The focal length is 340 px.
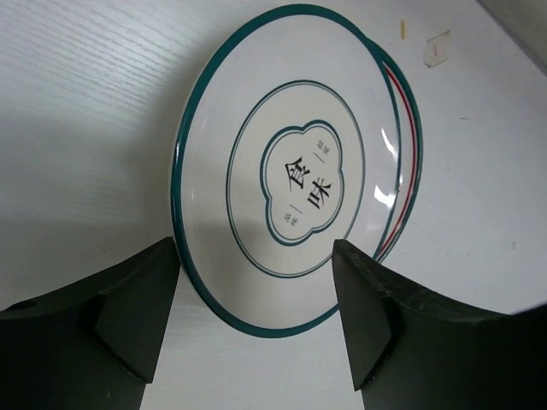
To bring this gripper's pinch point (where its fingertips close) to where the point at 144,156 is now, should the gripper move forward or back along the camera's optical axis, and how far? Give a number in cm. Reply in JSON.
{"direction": "forward", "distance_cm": 2.5}

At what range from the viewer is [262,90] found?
0.17m

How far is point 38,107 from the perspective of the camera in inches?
5.81

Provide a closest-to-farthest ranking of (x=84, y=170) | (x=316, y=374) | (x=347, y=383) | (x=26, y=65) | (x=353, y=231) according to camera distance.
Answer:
(x=26, y=65) → (x=84, y=170) → (x=353, y=231) → (x=316, y=374) → (x=347, y=383)

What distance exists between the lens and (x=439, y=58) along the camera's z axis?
25.7cm

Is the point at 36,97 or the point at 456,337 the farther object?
the point at 36,97

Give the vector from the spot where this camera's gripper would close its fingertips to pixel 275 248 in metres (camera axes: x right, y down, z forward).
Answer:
(0.011, 0.008, 0.055)

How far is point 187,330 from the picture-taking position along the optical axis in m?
0.21

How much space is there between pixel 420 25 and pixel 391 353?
24.6cm

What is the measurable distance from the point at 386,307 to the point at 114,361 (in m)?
0.07

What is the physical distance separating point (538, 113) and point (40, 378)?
1.474 ft

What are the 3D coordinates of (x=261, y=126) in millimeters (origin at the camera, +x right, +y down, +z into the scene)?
(-3, -44, 183)

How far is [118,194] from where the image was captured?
0.568 feet

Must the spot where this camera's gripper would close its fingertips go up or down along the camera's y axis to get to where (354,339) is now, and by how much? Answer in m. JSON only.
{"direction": "down", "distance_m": 0.027}

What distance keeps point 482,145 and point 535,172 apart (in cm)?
11.7

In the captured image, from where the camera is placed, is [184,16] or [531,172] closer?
[184,16]

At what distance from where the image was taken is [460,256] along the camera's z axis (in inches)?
13.46

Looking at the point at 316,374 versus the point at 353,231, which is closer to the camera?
the point at 353,231

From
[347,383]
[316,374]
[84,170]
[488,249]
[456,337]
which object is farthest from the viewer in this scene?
[488,249]

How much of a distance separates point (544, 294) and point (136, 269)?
0.58 m

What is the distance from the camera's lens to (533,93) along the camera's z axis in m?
0.33

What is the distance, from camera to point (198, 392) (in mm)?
228

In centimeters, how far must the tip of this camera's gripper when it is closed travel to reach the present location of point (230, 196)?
4.1

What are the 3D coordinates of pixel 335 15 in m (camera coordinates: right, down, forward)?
(0.036, -0.101, 0.175)

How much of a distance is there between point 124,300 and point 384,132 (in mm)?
195

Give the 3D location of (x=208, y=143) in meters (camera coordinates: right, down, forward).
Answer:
(-0.029, -0.032, 0.164)

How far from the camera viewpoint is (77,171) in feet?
0.53
